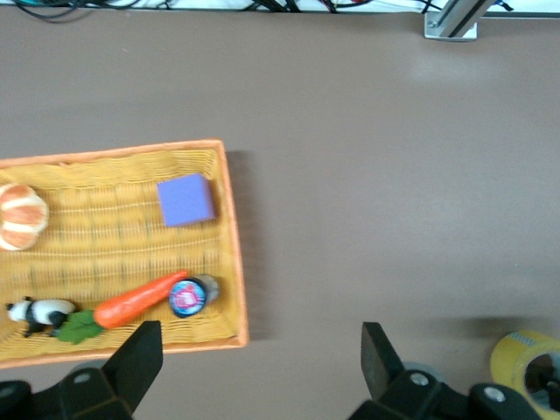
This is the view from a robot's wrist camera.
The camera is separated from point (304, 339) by 50.8 cm.
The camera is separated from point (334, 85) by 53.0 cm.
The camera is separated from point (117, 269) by 51.4 cm.
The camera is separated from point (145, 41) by 54.0 cm.
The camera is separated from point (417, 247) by 51.4 cm.
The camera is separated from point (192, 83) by 53.4 cm.
